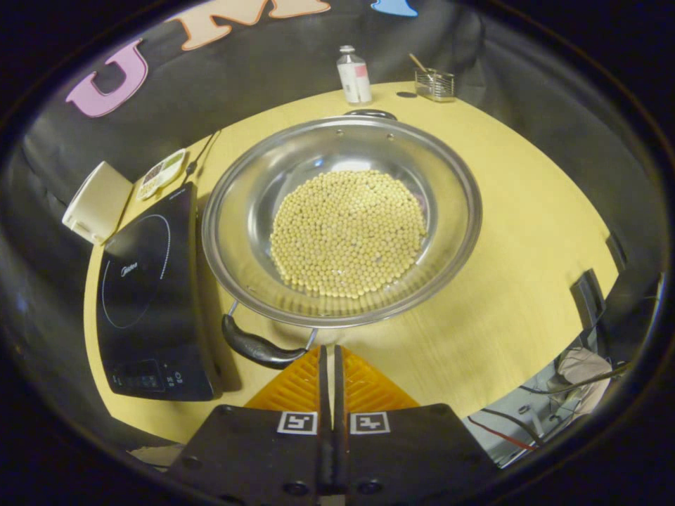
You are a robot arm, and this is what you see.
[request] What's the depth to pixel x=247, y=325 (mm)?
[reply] approx. 219 millimeters
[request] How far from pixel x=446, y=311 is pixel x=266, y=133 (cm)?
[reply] approx. 49.2 centimeters
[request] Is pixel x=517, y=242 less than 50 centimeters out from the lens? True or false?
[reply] true
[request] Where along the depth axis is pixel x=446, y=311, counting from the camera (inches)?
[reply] approx. 7.6 inches
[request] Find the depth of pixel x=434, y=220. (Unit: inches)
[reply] approx. 8.4 inches
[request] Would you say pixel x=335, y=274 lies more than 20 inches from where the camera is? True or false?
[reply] false
